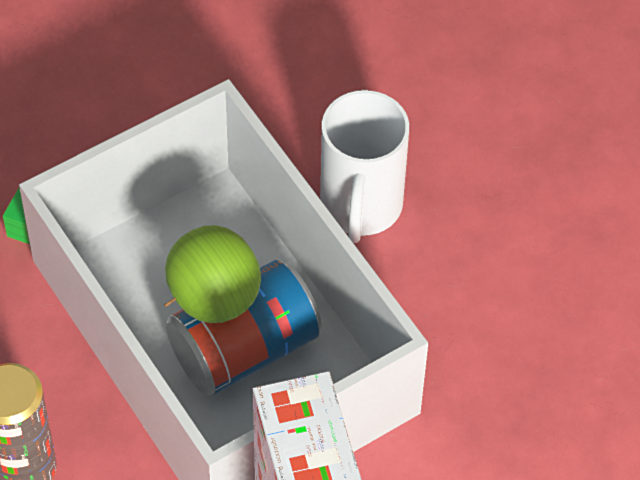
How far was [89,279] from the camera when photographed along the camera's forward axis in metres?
1.766

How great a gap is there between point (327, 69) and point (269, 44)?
60mm

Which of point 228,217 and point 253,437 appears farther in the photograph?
point 228,217

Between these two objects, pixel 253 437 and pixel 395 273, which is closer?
pixel 253 437

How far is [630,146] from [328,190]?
0.940 feet

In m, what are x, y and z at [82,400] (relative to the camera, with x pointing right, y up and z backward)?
(-0.197, -0.133, -1.844)

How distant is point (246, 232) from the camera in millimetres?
1929

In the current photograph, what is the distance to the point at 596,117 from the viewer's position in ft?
6.569

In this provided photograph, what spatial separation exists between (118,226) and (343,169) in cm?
21.4

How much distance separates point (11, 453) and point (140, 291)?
0.740ft

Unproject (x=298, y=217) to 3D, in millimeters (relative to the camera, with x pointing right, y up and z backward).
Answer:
(-18, 19, -1853)

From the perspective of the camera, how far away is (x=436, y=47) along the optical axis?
2.041 metres

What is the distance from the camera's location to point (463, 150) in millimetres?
1981

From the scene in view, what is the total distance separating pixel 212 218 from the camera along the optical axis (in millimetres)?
1936

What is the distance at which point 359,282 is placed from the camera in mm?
1791

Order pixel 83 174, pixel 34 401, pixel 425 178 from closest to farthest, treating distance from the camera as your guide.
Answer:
pixel 34 401, pixel 83 174, pixel 425 178

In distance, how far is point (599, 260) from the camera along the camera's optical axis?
192.3 cm
